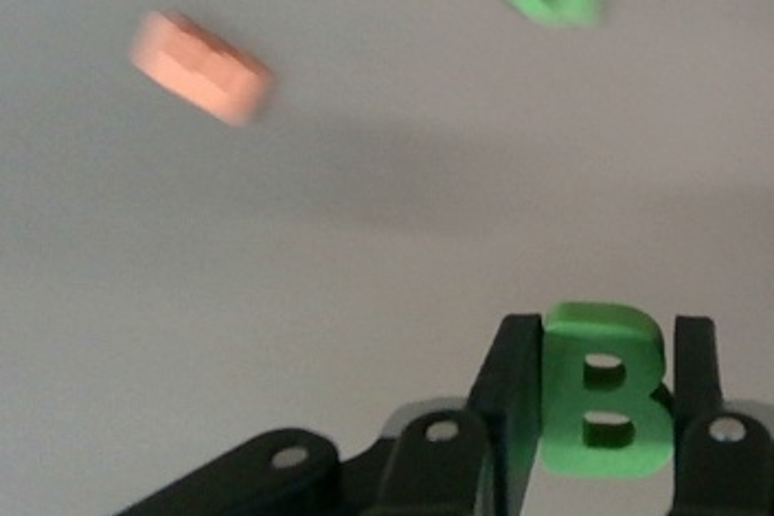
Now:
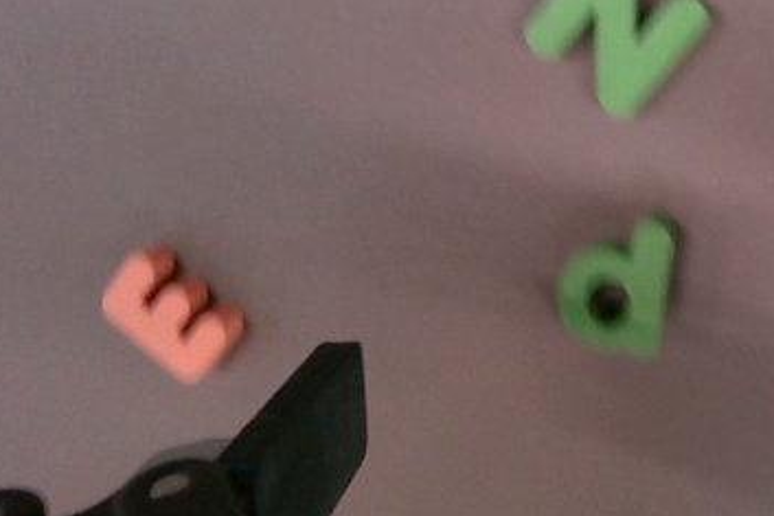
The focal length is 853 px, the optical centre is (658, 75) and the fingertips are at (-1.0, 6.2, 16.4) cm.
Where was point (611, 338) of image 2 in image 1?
[553, 11]
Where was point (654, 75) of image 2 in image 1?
out of view
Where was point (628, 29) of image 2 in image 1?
out of view
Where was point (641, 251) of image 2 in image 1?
out of view
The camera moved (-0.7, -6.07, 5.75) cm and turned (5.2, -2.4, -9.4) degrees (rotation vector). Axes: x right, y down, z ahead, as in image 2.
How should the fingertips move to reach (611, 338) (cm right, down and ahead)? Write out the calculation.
In image 1: (553, 11)
Lens distortion: small
With the camera's turn undone = (553, 11) rotated by (-5.2, 2.4, 9.4) degrees = (595, 75)
Disparity in y = 75 − 338 = -263 px
Pixels from centre = 75 − 75 = 0 px
Depth = (focal length × move down − pixels from centre × move ahead) ÷ disparity = (853 × (-6.07) − 0 × 5.75) ÷ (-263) = (-5177.71 − 0) ÷ (-263) = -5177.71 ÷ (-263) = 19.7 cm
Right of the camera = (x − centre x) × depth ÷ focal length = (611 − 658) × 19.7 ÷ 853 = -1.1 cm
Down from the camera = (y − centre y) × depth ÷ focal length = (338 − 75) × 19.7 ÷ 853 = 6.1 cm
Offset = (right, down, depth) − fingertips = (-1.1, 6.1, 19.7) − (-1.0, 6.2, 16.4) = (-0.1, -0.1, 3.3) cm
Would the fingertips close on that exact spot? no
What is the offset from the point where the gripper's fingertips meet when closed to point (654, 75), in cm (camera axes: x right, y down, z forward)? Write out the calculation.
In image 1: out of view, so can't triangulate
Depth ≈ 18.4 cm
Right of the camera = (x − centre x) × depth ÷ focal length = (654 − 658) × 18.4 ÷ 853 = -0.1 cm
Down from the camera = (y − centre y) × depth ÷ focal length = (75 − 75) × 18.4 ÷ 853 = 0.0 cm
Offset = (right, down, depth) − fingertips = (-0.1, 0.0, 18.4) − (-1.0, 6.2, 16.4) = (0.9, -6.2, 2.0) cm
Would the fingertips close on that exact spot? no
